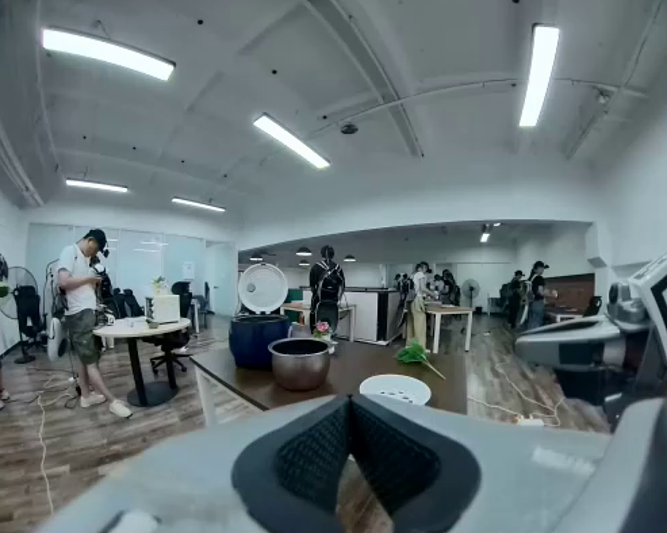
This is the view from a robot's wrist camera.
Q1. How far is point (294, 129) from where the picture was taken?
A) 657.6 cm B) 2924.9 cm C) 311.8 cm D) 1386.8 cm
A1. C

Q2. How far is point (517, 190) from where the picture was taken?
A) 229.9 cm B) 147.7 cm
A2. A

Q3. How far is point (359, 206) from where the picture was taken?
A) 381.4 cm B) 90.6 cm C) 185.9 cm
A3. A

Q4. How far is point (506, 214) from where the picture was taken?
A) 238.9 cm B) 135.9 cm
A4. A

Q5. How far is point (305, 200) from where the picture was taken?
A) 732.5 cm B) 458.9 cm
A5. B

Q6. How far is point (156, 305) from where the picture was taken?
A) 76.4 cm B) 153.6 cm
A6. B

